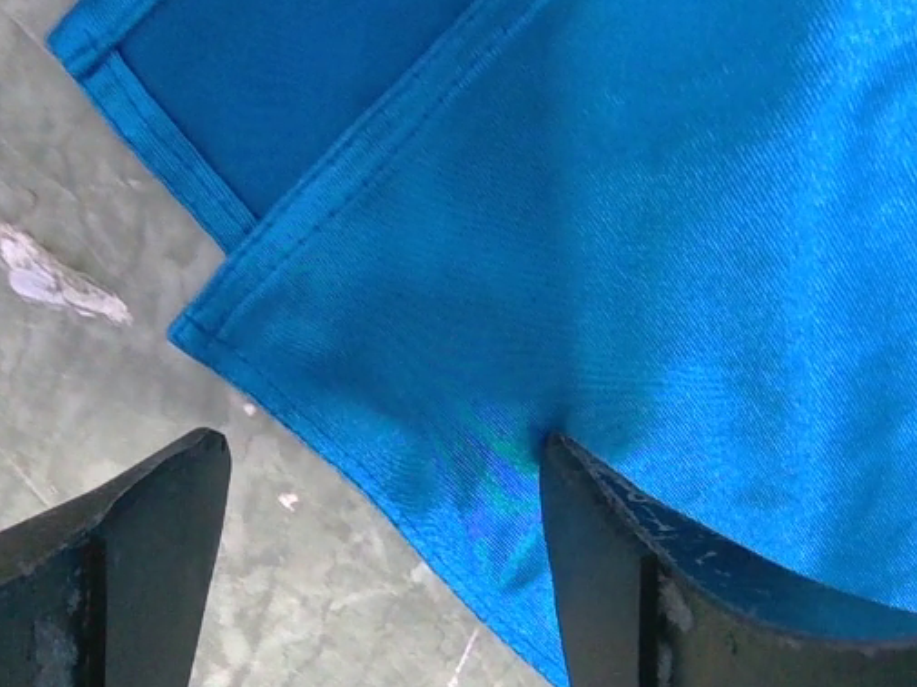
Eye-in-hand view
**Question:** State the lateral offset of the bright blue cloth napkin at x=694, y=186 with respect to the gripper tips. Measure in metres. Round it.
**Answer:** For the bright blue cloth napkin at x=694, y=186: 0.05m to the right.

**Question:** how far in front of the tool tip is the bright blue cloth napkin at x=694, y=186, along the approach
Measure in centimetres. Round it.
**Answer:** 2cm ahead.

